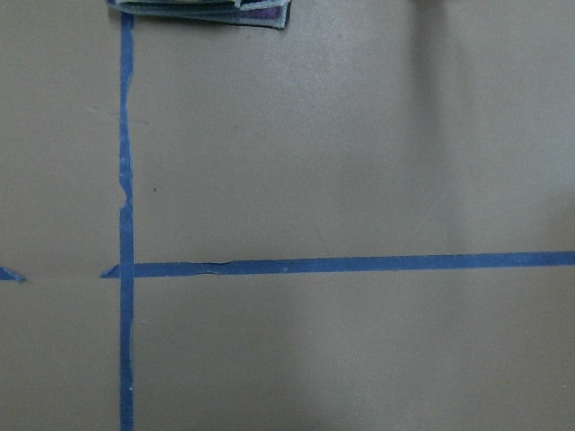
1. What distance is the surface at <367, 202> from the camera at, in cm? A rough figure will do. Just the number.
30
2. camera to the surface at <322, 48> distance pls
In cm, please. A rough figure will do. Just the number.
30
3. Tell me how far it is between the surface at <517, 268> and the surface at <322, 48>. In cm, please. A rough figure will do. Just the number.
21
